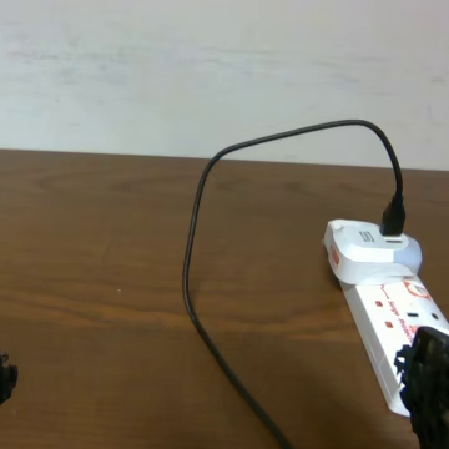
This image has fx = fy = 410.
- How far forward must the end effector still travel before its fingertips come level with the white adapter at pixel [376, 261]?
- The white adapter at pixel [376, 261]: 0.211 m.
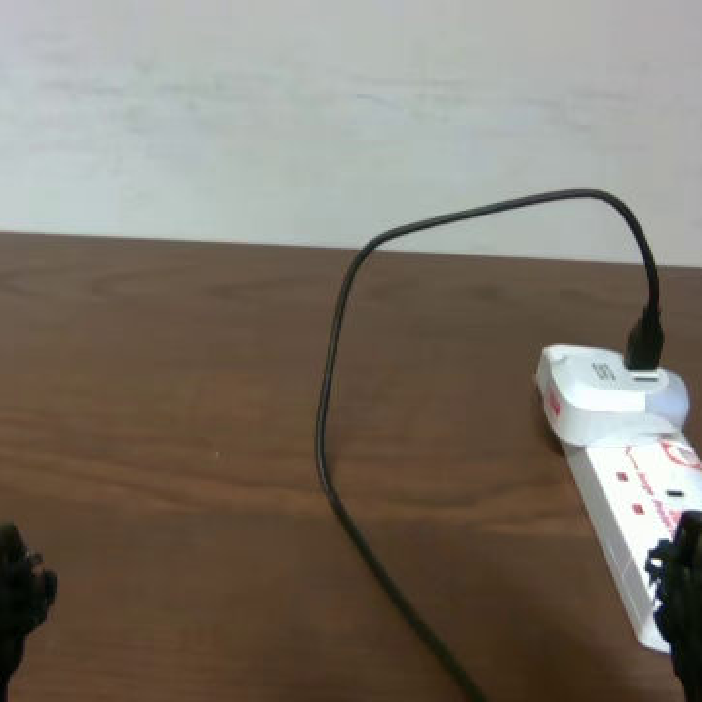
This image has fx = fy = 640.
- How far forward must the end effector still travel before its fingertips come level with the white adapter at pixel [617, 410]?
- The white adapter at pixel [617, 410]: 0.210 m.
